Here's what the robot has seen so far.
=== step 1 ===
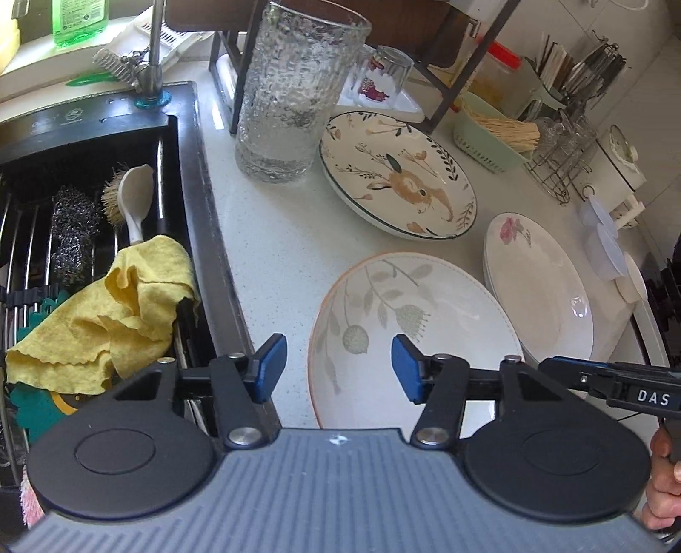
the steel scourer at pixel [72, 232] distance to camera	22.5 centimeters
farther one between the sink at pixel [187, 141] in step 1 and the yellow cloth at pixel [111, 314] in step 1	The sink
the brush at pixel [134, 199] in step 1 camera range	26.1 centimeters
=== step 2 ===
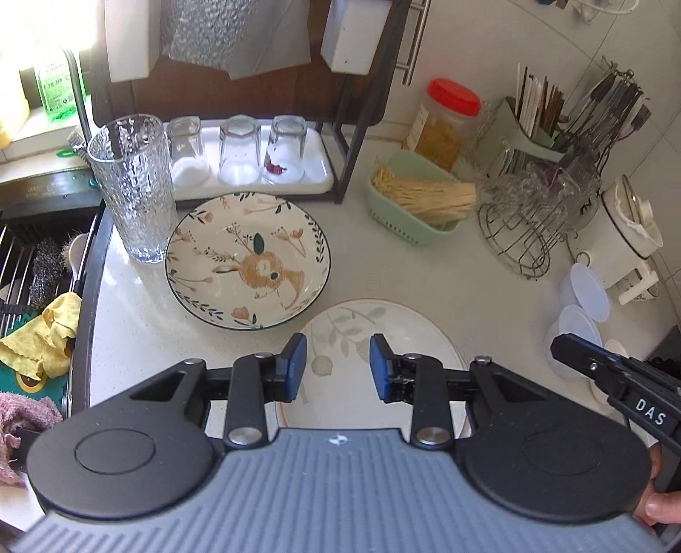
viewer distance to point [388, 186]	40.9 centimeters
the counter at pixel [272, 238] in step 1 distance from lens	24.4 centimeters
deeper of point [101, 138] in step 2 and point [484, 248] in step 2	Point [484, 248] in step 2
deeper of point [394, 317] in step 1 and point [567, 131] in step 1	Point [567, 131] in step 1
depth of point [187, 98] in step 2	32.7 centimeters
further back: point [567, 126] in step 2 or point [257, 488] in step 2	Point [567, 126] in step 2
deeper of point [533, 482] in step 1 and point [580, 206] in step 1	Point [580, 206] in step 1
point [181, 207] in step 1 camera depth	24.2 centimeters
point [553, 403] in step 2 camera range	6.2 centimeters
